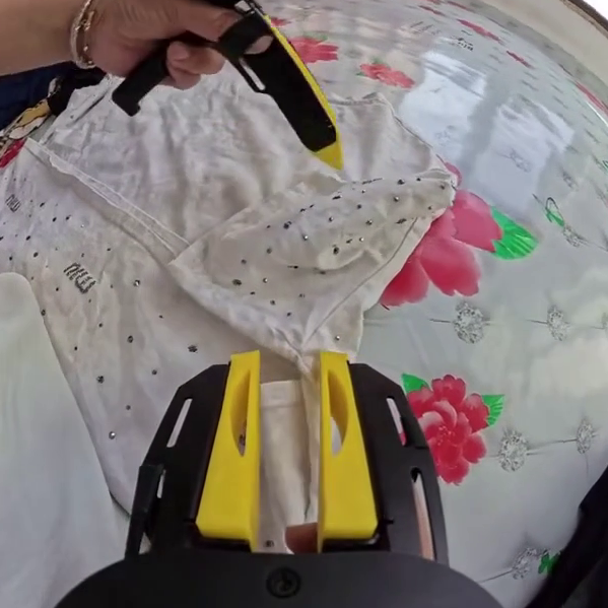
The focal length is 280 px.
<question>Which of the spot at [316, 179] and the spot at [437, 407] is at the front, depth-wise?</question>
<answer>the spot at [437, 407]</answer>
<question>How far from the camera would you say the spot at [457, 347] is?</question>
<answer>23.8 cm</answer>
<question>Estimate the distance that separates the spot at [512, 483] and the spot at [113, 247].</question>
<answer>46.9 cm</answer>
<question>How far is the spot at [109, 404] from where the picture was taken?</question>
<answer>20.3 cm</answer>
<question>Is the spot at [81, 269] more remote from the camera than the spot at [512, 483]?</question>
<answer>yes</answer>
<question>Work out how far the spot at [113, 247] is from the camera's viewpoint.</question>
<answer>26.4 cm</answer>
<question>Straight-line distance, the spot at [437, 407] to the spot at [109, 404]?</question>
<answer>29.0 cm</answer>
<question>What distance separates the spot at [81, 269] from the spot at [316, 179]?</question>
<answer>26.5 cm</answer>
